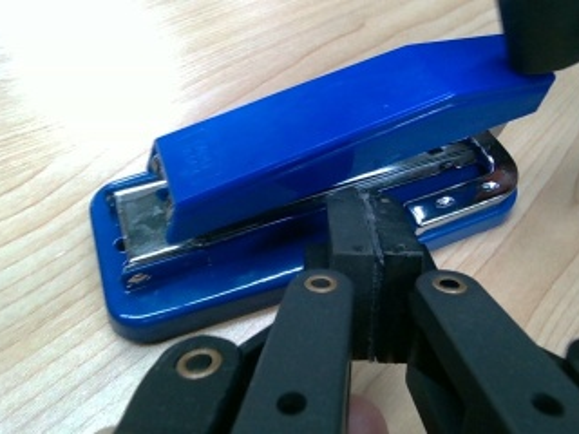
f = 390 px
**Say the depth of the stapler at (335,127). A rough figure will do.**
9 cm.

**Where along the depth axis is the surface at (114,246), counting from the camera? A rough figure will do.**
11 cm.

**What is the depth value of the surface at (371,35)? A rough figure will do.**
19 cm.

